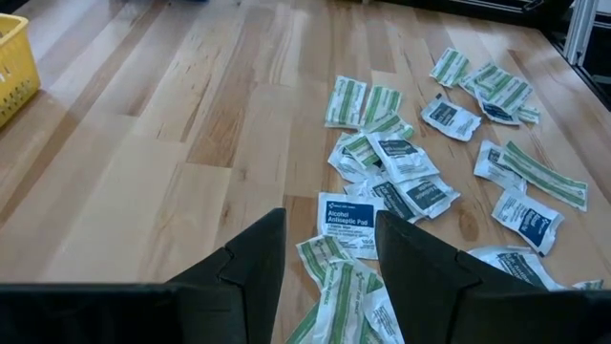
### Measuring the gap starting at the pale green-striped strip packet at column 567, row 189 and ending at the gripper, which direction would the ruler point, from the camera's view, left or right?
left

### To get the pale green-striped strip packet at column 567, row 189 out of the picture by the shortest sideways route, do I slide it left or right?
right

